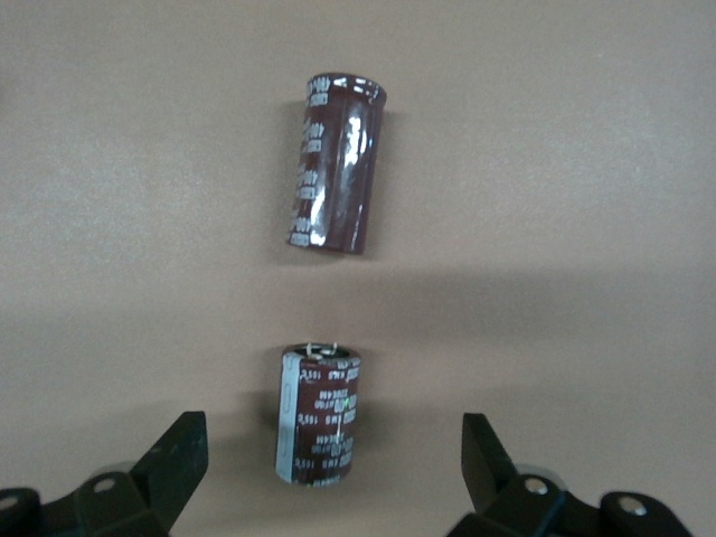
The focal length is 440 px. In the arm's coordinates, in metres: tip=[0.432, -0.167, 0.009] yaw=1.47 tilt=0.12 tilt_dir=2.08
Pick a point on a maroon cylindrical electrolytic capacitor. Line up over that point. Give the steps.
Maroon cylindrical electrolytic capacitor: pixel (344, 103)
Where the gripper would land: (334, 437)
Gap right in the image: about 0.005 m
Gap up in the image: about 0.120 m
Image right, in the arm's axes = (cos(yaw), sin(yaw)) = (cos(1.47), sin(1.47)) = (0.101, 0.995)
Image up, in the arm's axes = (-sin(yaw), cos(yaw)) = (-0.995, 0.101)
Move = gap right * image right + gap up * image up = 0.005 * (0.101, 0.995) + 0.120 * (-0.995, 0.101) = (-0.119, 0.017) m
New position = tip + move = (0.432, -0.167) + (-0.119, 0.017) = (0.313, -0.150) m
Distance to move = sqrt((-0.119)^2 + 0.017^2) = 0.120 m
Lined up before the move (within 0.02 m)? 0.120 >= 0.02, so no
